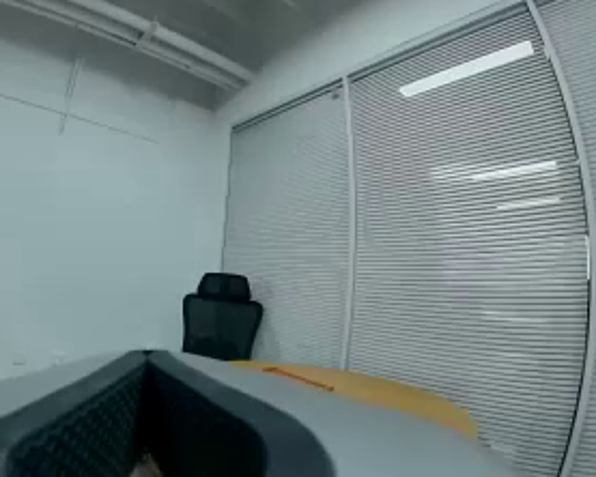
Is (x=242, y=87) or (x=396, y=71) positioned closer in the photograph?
(x=396, y=71)

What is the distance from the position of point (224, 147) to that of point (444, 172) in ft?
5.919

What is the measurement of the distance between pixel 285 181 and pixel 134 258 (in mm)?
1274

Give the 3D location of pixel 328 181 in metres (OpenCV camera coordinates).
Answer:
(0.192, -0.344, 2.075)

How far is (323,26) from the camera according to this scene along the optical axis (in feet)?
7.096

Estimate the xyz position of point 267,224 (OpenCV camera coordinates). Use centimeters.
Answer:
(-20.6, -9.7, 235.4)

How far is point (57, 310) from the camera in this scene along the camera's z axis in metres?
1.806

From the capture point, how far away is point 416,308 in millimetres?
1664

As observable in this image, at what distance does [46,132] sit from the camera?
68.44 inches

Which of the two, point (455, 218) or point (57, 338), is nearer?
point (455, 218)

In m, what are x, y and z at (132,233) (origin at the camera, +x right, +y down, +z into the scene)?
(-1.236, -0.020, 2.258)

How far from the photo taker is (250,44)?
265.7 cm

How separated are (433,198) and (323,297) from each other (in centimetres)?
79.9

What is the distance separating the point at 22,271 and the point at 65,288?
334mm

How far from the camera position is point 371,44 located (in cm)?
192.3

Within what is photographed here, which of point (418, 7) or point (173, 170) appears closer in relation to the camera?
point (418, 7)

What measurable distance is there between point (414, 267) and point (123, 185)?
201.4 cm

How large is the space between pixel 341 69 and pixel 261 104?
2.423 ft

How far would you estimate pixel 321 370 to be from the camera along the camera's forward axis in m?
1.589

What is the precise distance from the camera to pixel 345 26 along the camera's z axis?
2050 mm

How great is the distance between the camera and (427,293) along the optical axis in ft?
5.379
